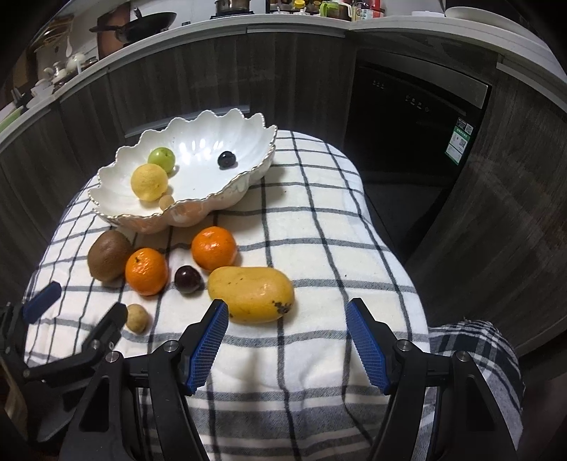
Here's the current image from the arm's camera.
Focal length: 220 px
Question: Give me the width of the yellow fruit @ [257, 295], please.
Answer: 5 centimeters

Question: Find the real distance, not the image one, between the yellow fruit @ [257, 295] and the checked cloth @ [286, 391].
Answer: 8 centimeters

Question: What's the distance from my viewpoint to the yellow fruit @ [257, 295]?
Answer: 16 centimeters

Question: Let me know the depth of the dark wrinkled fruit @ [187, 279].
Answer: 18 centimeters

